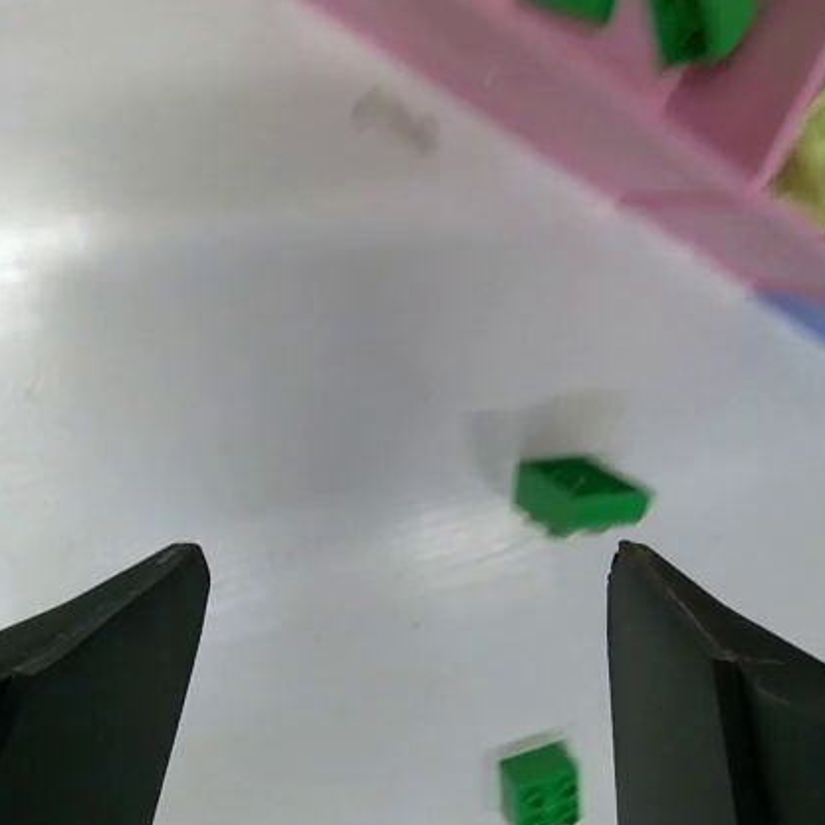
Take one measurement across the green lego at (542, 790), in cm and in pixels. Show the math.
True span: about 3.4 cm
Edges: (503, 803), (575, 781)
Apparent span = sqrt((575 - 503)^2 + (803 - 781)^2) = 75 px
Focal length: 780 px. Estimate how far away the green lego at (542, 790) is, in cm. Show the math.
Distance = focal length * true span / apparent span = 780 * 3.4 / 75 = 35.4 cm
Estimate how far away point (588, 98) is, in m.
0.211
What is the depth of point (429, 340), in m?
0.285
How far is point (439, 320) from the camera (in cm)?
28.3
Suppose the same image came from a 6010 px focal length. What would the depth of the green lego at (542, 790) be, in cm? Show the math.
Distance = focal length * true span / apparent span = 6010 * 3.4 / 75 = 272.5 cm
